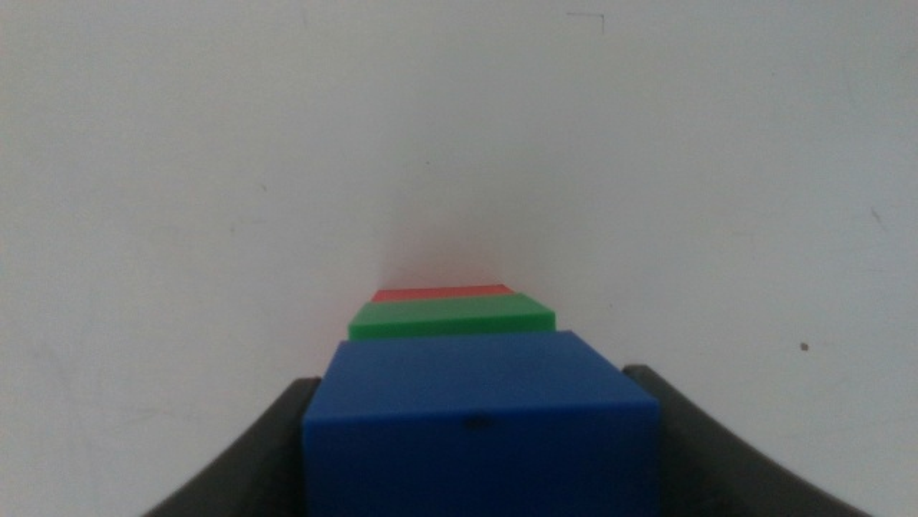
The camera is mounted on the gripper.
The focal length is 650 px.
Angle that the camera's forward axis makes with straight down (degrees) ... 3
